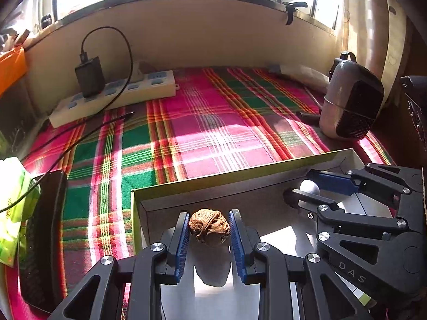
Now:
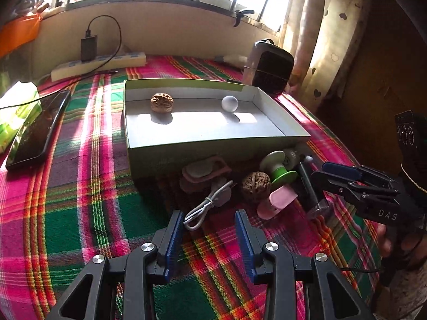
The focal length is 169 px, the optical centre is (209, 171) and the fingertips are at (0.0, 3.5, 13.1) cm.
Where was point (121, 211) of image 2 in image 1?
out of view
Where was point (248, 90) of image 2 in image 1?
[339, 156]
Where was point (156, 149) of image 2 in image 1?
out of view
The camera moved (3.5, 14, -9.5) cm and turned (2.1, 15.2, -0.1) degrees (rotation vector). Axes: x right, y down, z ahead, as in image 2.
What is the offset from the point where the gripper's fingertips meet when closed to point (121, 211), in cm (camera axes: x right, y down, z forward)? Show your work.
Match in image 1: out of view, so can't triangulate
Estimated depth ≈ 11.7 cm
Right of the camera ≈ -6.9 cm
Down from the camera ≈ 3.1 cm
From the fingertips = (right, down, depth) - fingertips = (-6.9, 3.1, 11.7) - (0.0, 3.5, 13.1) = (-6.9, -0.4, -1.4) cm
Between the fingers? no
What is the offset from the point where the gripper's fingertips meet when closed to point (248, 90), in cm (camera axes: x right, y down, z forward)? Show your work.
Match in image 1: (339, 156)
Lens distortion: too large to triangulate
Estimated depth ≈ 28.4 cm
Right of the camera ≈ 7.3 cm
Down from the camera ≈ -15.3 cm
From the fingertips = (right, down, depth) - fingertips = (7.3, -15.3, 28.4) - (0.0, 3.5, 13.1) = (7.3, -18.8, 15.3) cm
Between the fingers? no
